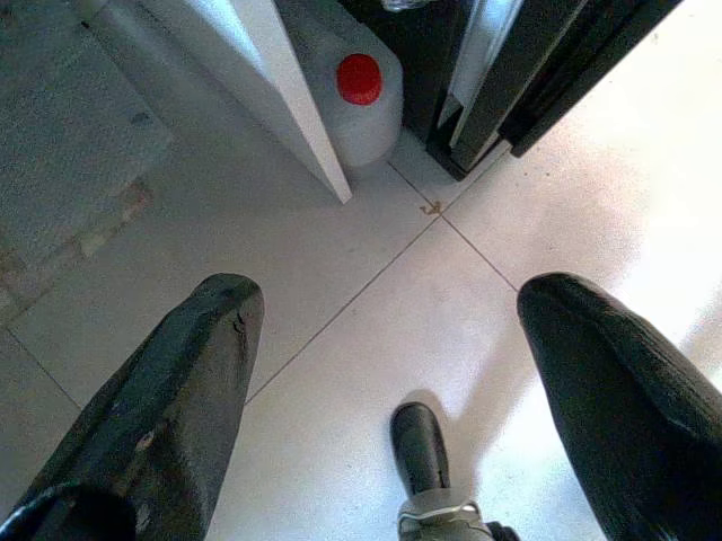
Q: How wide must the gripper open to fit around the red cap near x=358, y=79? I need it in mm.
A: The breadth of the red cap near x=358, y=79 is about 42 mm.
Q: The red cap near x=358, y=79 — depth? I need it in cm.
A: The red cap near x=358, y=79 is at a depth of 42.9 cm.
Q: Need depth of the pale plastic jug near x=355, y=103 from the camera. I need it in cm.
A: From where the picture was taken, the pale plastic jug near x=355, y=103 is about 44.5 cm away.
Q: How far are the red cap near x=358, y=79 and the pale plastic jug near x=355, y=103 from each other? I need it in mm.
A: The red cap near x=358, y=79 and the pale plastic jug near x=355, y=103 sit about 23 mm from each other.
